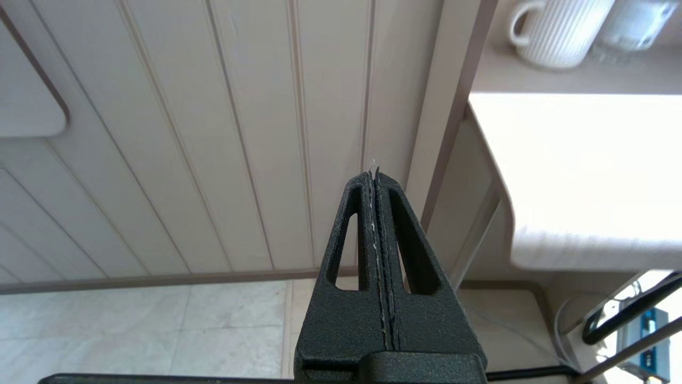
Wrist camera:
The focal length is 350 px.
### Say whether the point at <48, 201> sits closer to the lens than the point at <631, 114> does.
No

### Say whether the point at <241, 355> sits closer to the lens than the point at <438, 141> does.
No

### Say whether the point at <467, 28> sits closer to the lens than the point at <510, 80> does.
Yes

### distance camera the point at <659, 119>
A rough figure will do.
Around 415 millimeters

